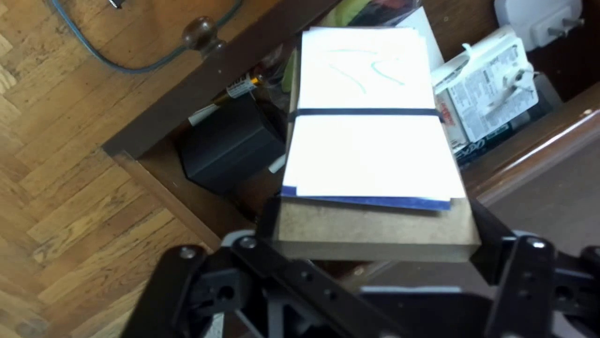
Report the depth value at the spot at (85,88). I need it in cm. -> 79.2 centimeters from the camera.
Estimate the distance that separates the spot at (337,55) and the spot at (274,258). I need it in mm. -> Just about 147 millimeters.
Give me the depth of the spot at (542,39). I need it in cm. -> Maybe 27.9 centimeters.
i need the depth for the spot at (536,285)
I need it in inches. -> Roughly 3.5 inches from the viewpoint.
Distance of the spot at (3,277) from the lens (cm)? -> That's 97.0 centimeters.
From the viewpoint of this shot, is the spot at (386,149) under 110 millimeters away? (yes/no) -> No
